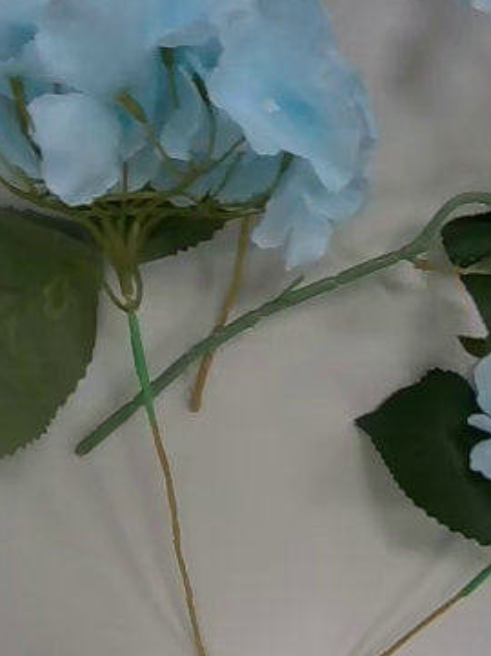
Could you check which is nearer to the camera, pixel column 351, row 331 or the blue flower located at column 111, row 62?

the blue flower located at column 111, row 62

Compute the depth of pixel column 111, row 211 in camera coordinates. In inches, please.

9.7 inches

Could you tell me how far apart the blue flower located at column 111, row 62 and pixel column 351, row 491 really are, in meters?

0.236 meters

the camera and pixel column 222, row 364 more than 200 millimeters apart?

yes

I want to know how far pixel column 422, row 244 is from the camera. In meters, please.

0.319 meters

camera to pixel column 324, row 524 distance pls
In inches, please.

13.8 inches

